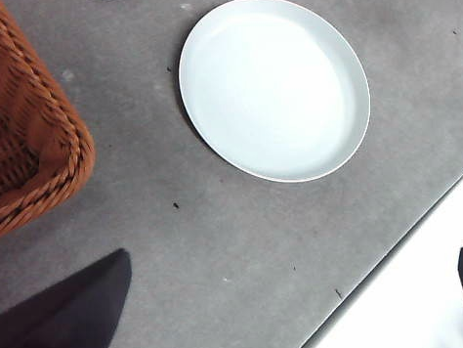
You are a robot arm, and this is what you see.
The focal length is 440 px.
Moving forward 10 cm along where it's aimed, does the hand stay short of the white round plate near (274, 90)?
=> Yes
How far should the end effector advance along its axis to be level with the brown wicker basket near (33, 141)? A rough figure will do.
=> About 20 cm
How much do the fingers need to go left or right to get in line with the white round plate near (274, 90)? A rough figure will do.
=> Left by 2 cm
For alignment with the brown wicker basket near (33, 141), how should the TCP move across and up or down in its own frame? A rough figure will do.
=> Left by 19 cm, down by 3 cm
